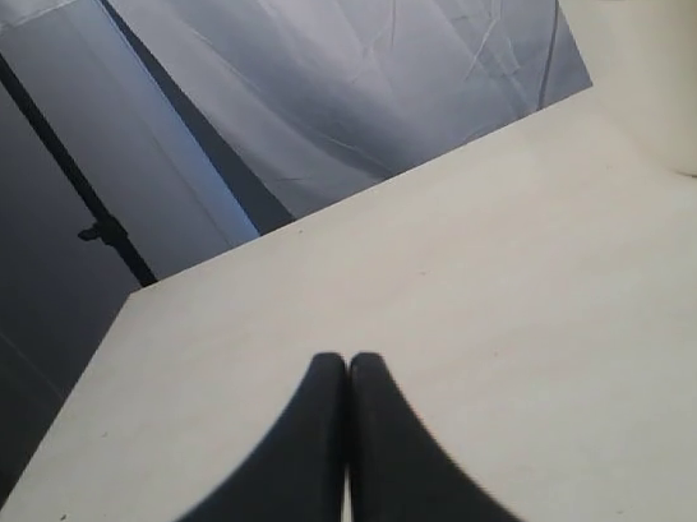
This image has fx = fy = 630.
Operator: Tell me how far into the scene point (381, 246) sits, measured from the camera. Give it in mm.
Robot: 580 mm
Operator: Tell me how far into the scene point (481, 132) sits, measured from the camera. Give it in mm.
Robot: 852 mm
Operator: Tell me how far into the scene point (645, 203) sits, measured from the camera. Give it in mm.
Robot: 449 mm
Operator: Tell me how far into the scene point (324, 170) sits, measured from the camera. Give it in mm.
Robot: 967 mm
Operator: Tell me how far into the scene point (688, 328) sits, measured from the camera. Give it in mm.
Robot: 347 mm
